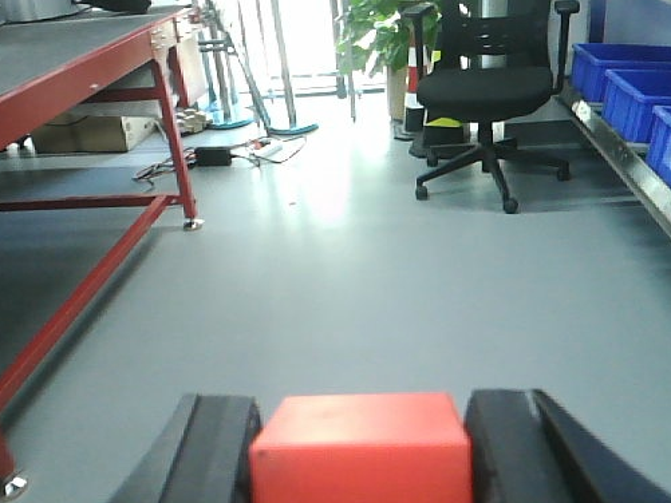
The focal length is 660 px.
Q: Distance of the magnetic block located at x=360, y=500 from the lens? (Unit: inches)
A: approximately 3.6in
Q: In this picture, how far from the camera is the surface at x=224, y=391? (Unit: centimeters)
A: approximately 172.8cm
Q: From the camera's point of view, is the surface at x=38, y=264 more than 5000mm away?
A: no
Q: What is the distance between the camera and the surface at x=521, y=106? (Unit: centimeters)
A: approximately 229.4cm
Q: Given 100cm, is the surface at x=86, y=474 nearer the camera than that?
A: no
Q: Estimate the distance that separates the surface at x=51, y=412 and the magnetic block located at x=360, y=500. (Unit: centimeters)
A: approximately 184.3cm
